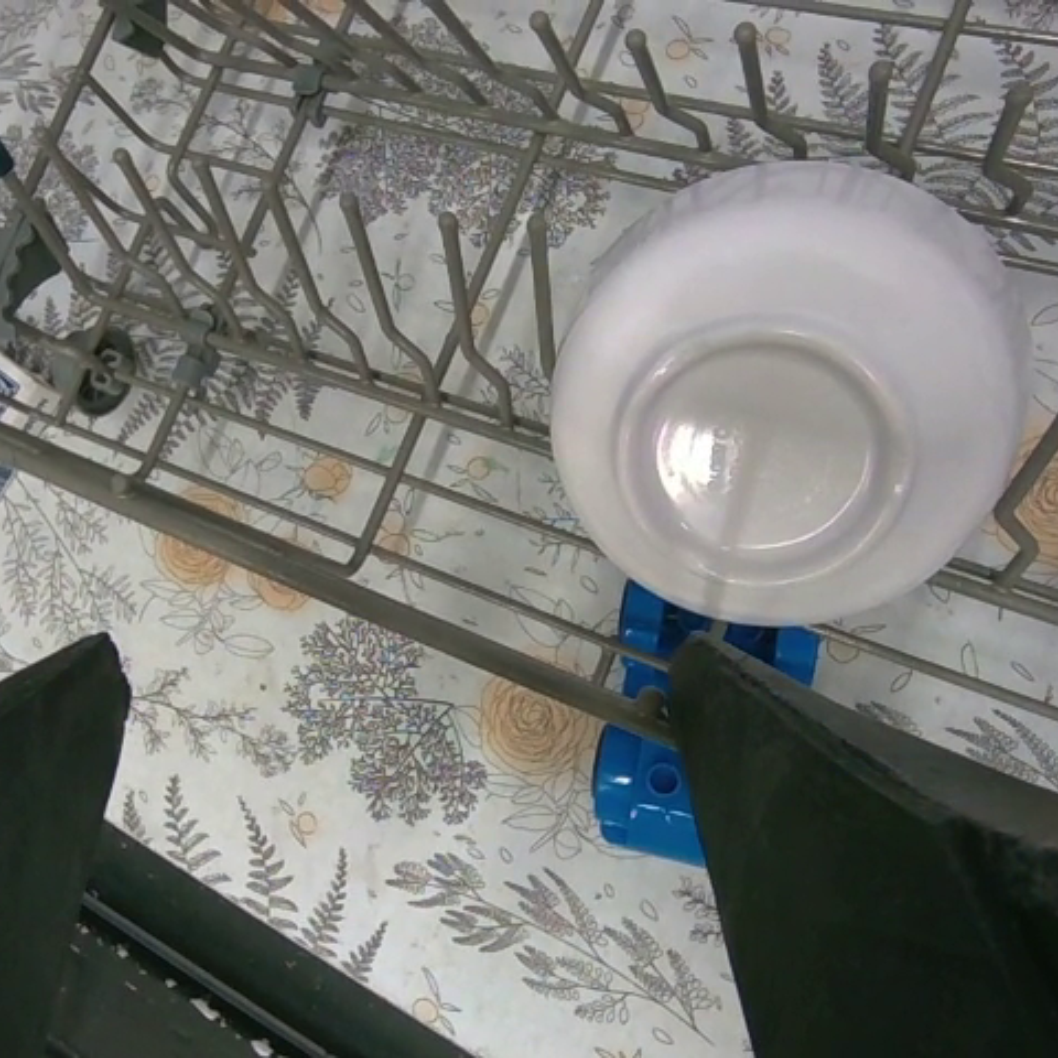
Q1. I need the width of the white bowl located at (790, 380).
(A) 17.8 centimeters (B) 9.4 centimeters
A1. (B) 9.4 centimeters

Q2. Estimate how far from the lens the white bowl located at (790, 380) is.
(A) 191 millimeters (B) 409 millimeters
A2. (A) 191 millimeters

